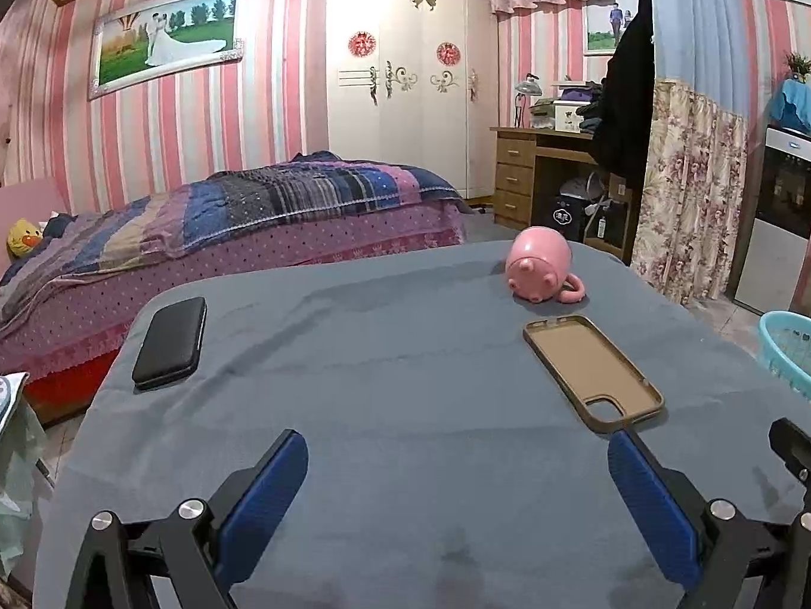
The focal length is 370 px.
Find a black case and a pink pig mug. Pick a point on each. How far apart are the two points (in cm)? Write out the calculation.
Black case: pixel (171, 343), depth ~ 31.1 cm
Pink pig mug: pixel (538, 265), depth ~ 39.8 cm
Difference in the image plane ~ 40.7 cm
Depth difference = 39.8 - 31.1 = 8.7 cm
Straight-line distance = sqrt(difference in the image plane**2 + depth difference**2) = sqrt(40.7**2 + 8.7**2) = 41.6 cm
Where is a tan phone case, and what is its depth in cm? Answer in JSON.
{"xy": [593, 372], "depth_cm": 30.5}
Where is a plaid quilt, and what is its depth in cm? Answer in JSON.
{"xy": [247, 207], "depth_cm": 100.0}
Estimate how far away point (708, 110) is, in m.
0.947
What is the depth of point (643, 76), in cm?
127.1
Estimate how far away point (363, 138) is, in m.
2.357
